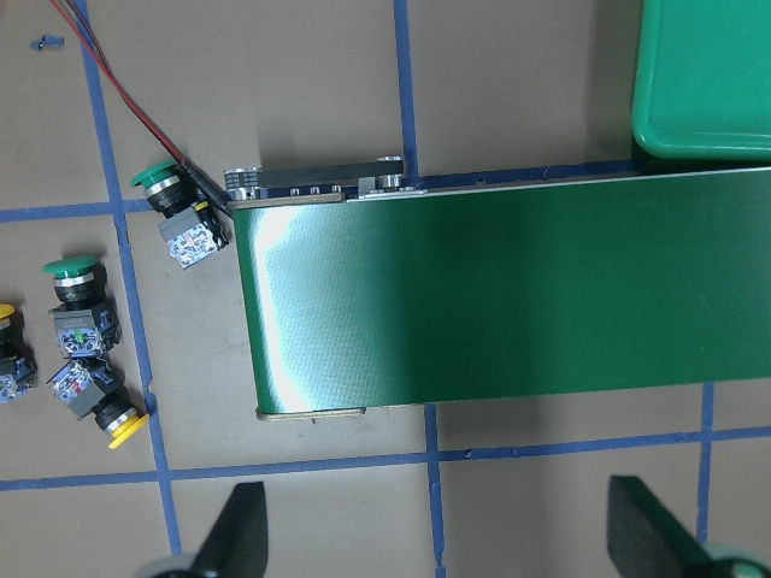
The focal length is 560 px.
Aim at the shallow green plastic tray seen at (702, 89) image vertical direction: up
the shallow green plastic tray seen at (702, 89) forward separation from the gripper tips along the approach axis: 11.4 inches
side offset from the fingertips to the shallow green plastic tray seen at (702, 89): right 8.9 inches
